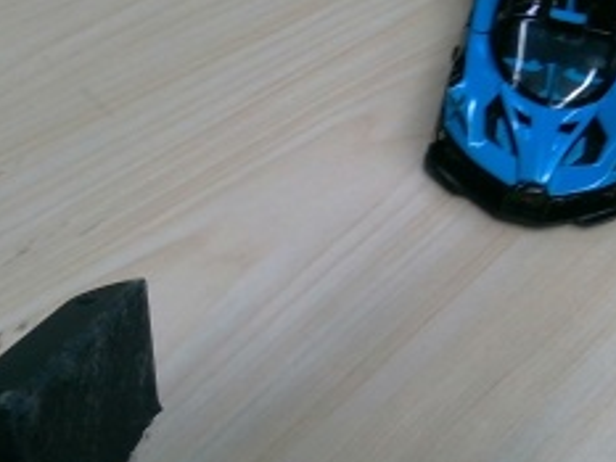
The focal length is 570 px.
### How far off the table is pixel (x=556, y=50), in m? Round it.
0.03m

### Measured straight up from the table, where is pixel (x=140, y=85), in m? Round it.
0.00m

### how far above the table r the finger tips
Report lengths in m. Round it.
0.05m

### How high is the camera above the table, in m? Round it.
0.14m

